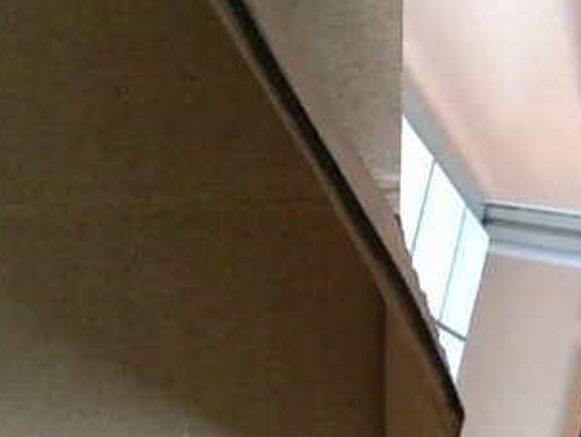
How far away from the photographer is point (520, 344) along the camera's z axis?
69.8cm

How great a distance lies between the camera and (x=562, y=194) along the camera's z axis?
25.12 inches

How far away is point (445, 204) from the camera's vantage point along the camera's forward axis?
21.13 inches

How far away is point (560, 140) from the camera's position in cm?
52.3

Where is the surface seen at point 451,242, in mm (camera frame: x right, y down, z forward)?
(121, 18, 561)

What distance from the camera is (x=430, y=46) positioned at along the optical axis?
16.89 inches

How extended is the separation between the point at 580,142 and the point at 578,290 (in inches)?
8.92

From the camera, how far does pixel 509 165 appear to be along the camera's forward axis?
60.0 centimetres

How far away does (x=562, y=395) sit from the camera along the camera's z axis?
67.0cm

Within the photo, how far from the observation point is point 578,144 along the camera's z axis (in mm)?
518

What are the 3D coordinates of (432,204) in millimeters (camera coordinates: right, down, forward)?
(96, -10, 509)

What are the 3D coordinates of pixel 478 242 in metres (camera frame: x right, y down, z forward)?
(0.160, 0.020, 0.633)

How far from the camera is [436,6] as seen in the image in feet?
1.27
